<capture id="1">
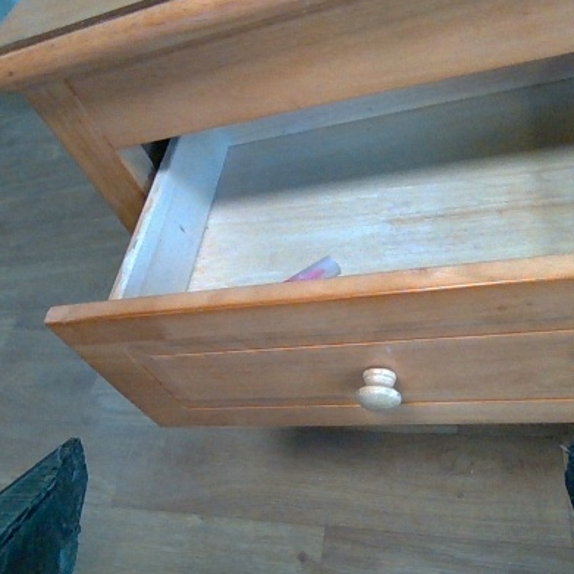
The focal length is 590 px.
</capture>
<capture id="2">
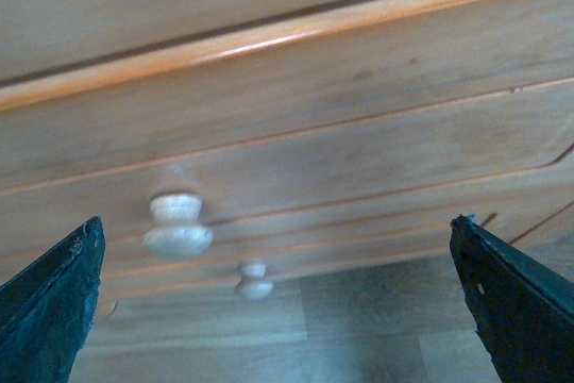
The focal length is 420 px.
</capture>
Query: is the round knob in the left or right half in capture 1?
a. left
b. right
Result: b
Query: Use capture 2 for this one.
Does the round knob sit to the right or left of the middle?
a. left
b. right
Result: a
